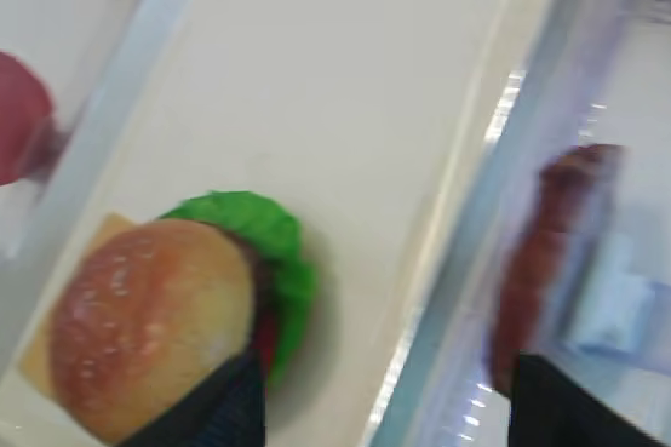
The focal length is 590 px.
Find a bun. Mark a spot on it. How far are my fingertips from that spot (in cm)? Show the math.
Where the fingertips would meet: at (385, 393), depth ≈ 12.2 cm
Bun: at (156, 308), depth ≈ 24.8 cm
Ahead = object depth − fingertip depth = 24.8 − 12.2 = 12.6 cm
Right of the fingertips ≈ -9.6 cm
Down from the fingertips ≈ -1.0 cm
Distance = √(ahead² + right² + down²) = √(12.6² + (-9.6)² + (-1.0)²) = 15.9 cm
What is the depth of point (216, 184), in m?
0.332
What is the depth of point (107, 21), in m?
0.398
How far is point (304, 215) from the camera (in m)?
0.306
